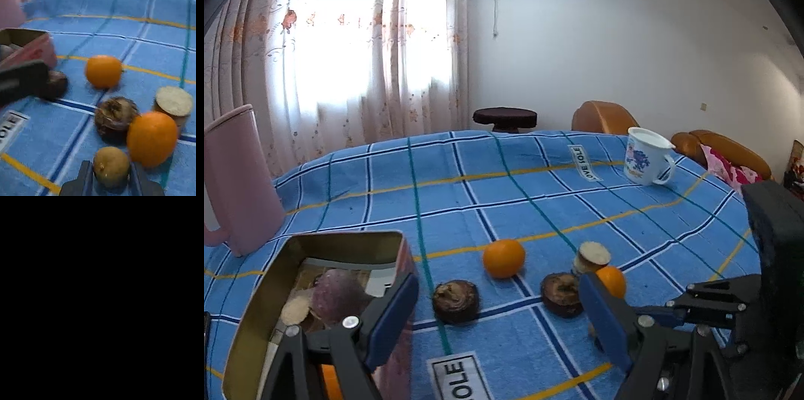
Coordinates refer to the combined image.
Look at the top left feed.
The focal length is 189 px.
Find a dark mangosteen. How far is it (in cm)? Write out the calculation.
Position in the image: (116, 118)
Endpoints: (103, 137), (125, 97)
Span in pixels = sqrt((125 - 103)**2 + (137 - 97)**2) = 46 px
True span ~ 3.7 cm
Depth = focal length * true span / span in pixels = 189 * 3.7 / 46 = 15.2 cm
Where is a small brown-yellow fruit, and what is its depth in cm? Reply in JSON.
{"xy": [111, 166], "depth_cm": 11.0}
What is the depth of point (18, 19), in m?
0.406
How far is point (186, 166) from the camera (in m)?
0.130
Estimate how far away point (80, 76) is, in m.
0.216
